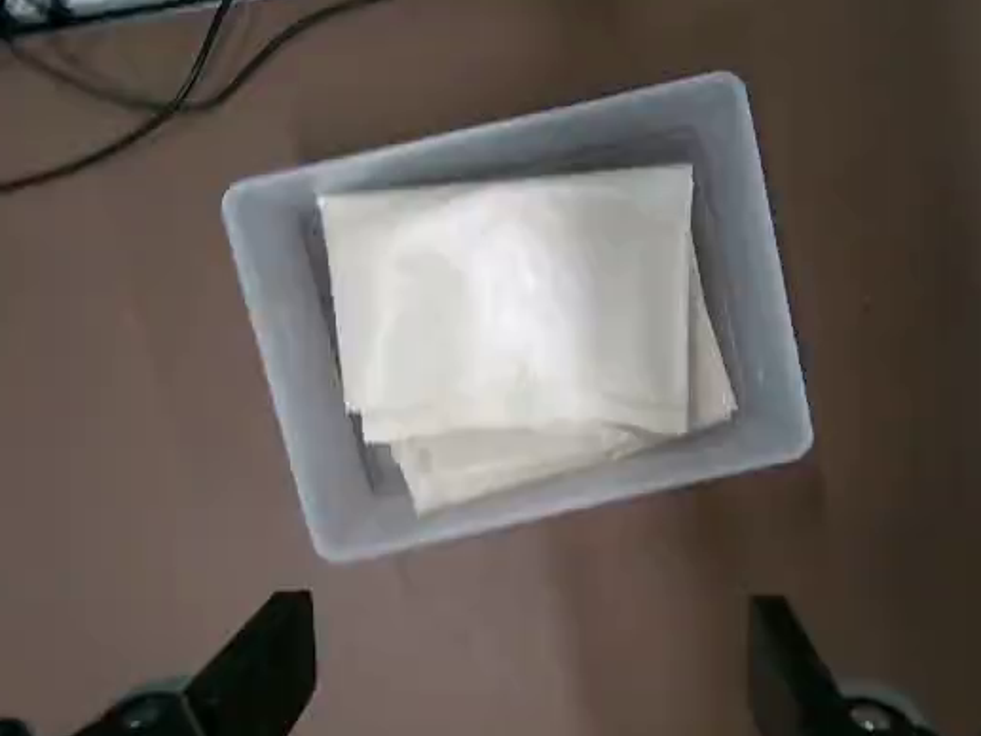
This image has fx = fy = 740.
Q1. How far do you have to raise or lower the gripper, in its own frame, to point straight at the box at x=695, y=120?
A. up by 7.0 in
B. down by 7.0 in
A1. A.

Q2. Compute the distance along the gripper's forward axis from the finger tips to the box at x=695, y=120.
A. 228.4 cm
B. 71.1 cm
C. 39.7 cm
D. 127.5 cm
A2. C.

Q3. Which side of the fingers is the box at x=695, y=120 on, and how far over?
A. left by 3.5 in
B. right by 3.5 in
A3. B.

